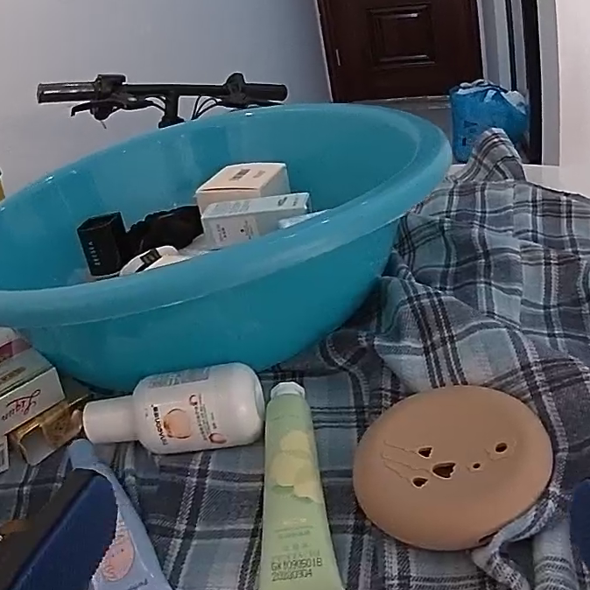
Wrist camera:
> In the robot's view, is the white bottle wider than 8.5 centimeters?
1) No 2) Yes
1)
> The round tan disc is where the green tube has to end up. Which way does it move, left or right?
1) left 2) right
2)
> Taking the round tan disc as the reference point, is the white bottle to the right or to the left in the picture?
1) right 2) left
2)
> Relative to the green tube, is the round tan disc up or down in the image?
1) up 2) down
1)
